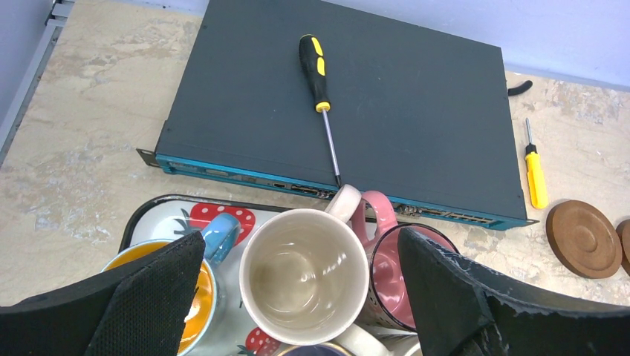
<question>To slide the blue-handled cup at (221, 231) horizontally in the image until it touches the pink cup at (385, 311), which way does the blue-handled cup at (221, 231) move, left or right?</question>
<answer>Right</answer>
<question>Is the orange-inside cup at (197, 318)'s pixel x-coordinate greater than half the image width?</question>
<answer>No</answer>
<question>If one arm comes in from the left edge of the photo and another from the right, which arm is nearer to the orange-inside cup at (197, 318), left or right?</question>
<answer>Left</answer>
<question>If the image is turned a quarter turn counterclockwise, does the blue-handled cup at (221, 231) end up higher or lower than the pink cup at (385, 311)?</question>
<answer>Lower</answer>
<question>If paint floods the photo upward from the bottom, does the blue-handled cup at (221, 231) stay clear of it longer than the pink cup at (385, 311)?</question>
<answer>Yes</answer>
